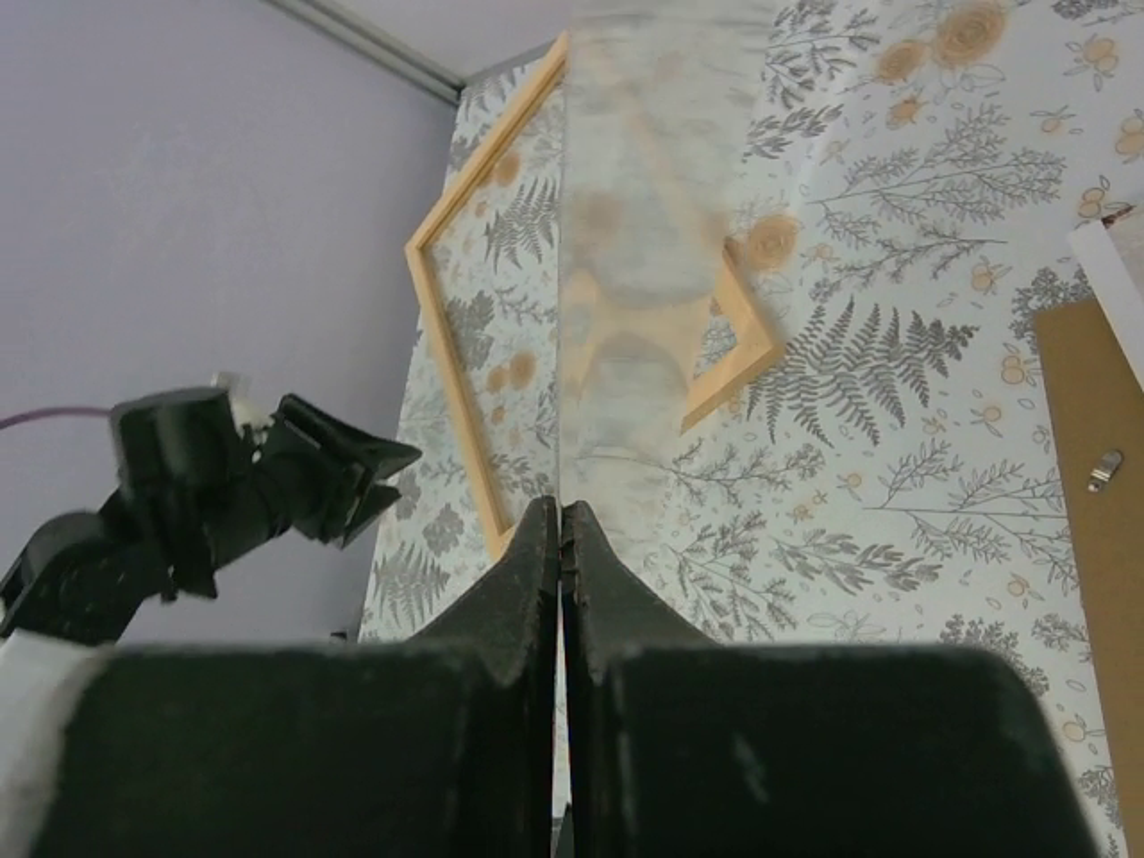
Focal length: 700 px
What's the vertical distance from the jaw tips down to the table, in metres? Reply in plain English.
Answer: The drop is 0.340 m.
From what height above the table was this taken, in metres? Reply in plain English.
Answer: It's 0.444 m up.
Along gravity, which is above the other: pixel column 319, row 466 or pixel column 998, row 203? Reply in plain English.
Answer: It's pixel column 319, row 466.
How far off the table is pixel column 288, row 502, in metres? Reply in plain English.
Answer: Its height is 0.231 m.
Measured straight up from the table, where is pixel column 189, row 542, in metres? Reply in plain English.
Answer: Its height is 0.299 m.
